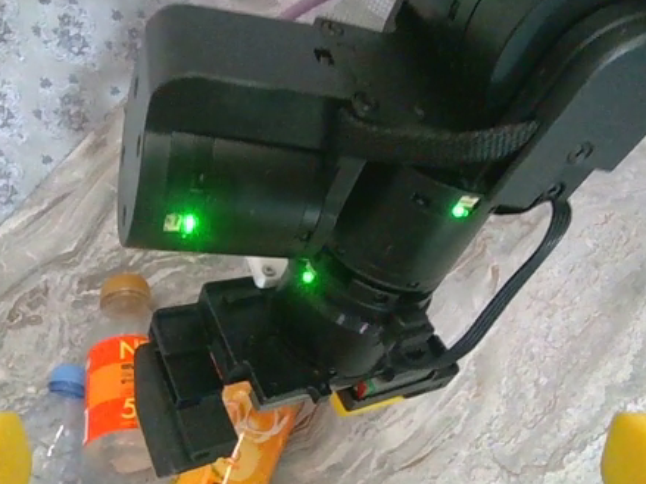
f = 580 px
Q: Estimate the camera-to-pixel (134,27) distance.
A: Around 67.7 cm.
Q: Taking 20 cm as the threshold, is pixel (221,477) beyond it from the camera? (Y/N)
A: Y.
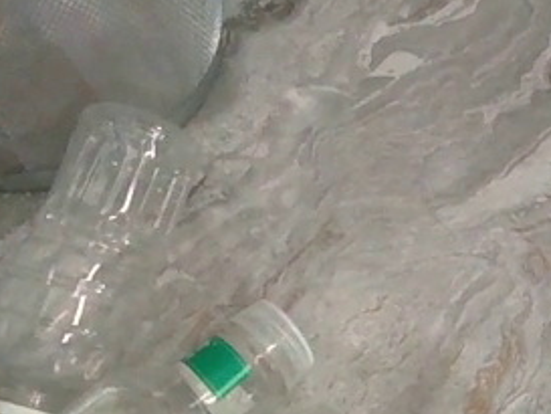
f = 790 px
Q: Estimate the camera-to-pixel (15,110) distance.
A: Around 40.1 cm.
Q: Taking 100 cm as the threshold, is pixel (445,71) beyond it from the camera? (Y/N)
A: N.
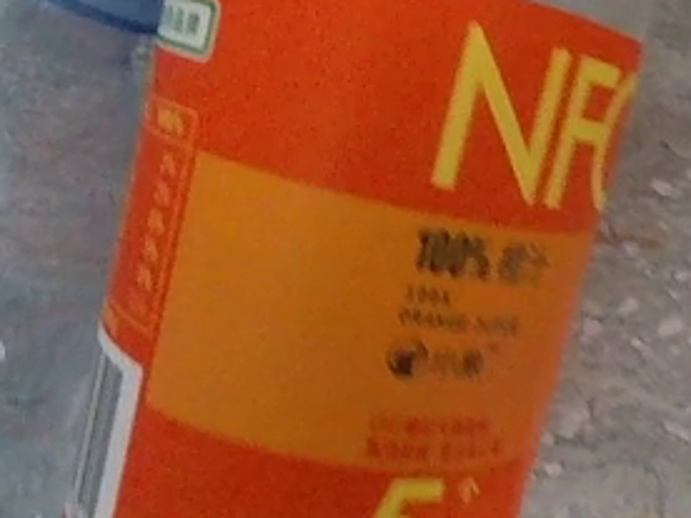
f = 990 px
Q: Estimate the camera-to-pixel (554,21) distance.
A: Around 9.8 cm.
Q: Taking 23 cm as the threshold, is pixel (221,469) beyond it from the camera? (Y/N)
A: N.
